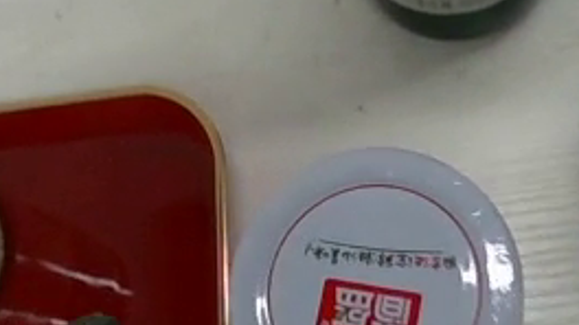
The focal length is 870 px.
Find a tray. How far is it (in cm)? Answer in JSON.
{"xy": [108, 189], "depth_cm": 29.0}
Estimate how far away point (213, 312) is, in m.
0.274
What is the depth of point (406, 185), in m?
0.180
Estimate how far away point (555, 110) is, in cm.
27.7
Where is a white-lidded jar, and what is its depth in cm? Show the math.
Location: (376, 275)
Edge pixels: (233, 294), (523, 294)
Apparent size = 523 - 233 = 290 px
Real size ~ 5.9 cm
Depth = focal length * real size / apparent size = 870 * 5.9 / 290 = 17.7 cm
